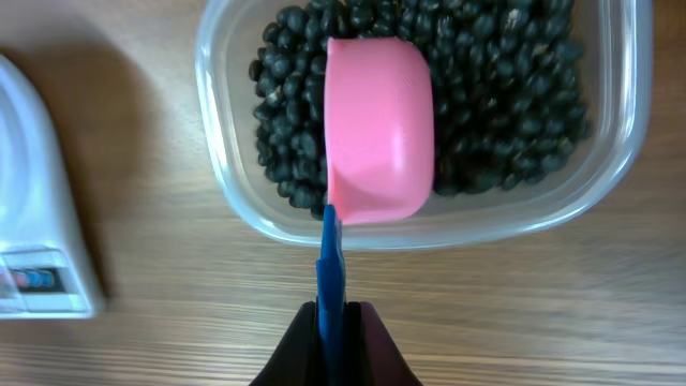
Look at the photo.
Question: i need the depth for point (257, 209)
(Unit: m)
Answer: 0.152

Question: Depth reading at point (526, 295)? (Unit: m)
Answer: 0.200

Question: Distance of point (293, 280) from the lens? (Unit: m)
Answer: 0.237

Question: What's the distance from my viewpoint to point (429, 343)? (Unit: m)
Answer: 0.220

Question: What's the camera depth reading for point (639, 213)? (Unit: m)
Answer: 0.178

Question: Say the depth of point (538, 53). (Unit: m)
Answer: 0.128

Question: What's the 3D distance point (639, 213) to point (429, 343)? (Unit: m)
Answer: 0.136

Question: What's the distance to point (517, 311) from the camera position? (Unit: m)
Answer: 0.202

